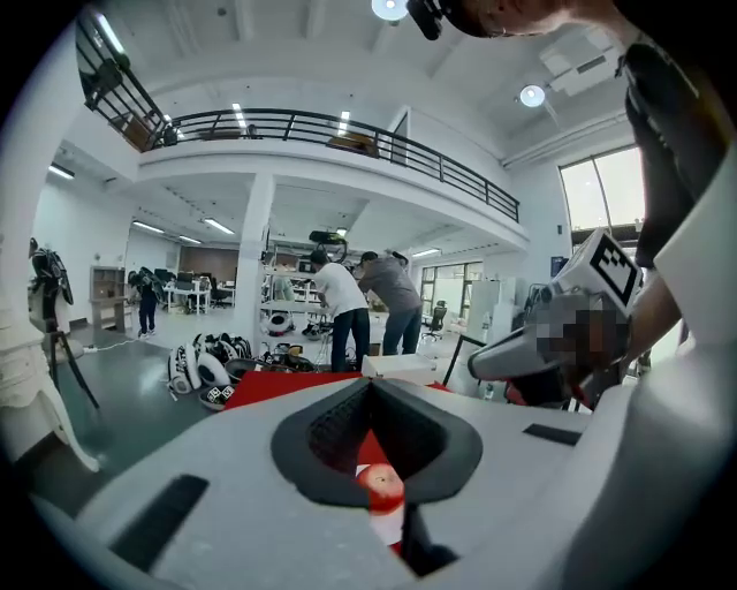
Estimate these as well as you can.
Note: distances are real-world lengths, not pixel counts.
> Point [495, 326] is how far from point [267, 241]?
~487 centimeters
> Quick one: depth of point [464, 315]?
~529 centimeters
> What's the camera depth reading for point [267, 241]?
~191 centimeters
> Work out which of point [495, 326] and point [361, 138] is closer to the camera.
point [361, 138]
